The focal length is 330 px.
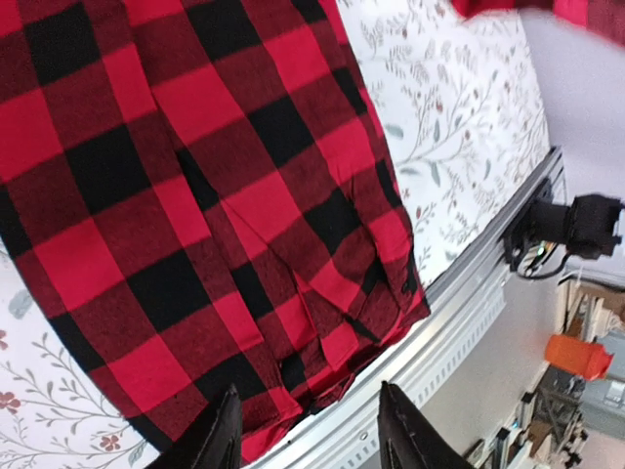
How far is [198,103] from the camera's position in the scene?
6.74 inches

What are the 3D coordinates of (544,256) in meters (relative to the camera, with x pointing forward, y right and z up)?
(0.480, 0.409, -0.046)

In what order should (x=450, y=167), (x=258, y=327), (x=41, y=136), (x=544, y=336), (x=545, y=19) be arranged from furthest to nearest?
(x=544, y=336) > (x=545, y=19) > (x=450, y=167) > (x=258, y=327) > (x=41, y=136)

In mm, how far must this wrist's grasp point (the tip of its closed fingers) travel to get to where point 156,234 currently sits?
128

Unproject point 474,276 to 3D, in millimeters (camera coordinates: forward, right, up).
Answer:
(363, 197, -55)

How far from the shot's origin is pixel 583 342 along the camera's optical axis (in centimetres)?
57.9

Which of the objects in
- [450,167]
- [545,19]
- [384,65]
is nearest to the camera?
[384,65]

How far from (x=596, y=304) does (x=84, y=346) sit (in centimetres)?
142.5

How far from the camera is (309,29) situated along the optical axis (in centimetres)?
19.8

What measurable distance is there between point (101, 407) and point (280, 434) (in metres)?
0.137

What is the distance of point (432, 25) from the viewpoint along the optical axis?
0.917 ft

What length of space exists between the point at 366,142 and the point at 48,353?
10.13 inches

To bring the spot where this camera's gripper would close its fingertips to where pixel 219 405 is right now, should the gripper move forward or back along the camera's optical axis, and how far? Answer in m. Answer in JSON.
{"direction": "back", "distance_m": 0.017}

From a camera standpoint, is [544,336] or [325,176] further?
[544,336]

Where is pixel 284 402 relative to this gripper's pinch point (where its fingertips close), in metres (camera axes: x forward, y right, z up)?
(0.120, -0.018, -0.070)

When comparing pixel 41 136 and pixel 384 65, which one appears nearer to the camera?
pixel 41 136

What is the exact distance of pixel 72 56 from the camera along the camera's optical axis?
0.132 metres

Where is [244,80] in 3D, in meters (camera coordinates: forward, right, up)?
(0.182, -0.039, 0.089)

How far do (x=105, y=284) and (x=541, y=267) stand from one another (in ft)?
2.050

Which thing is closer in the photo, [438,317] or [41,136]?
[41,136]

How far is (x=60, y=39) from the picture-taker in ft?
0.409

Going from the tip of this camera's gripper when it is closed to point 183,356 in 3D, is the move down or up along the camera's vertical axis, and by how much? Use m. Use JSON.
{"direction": "down", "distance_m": 0.027}

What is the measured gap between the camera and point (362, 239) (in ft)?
0.796

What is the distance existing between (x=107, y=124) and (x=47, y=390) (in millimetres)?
167

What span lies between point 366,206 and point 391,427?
178mm

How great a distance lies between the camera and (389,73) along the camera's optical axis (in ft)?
0.841

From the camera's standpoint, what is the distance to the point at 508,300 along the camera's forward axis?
43.3 cm
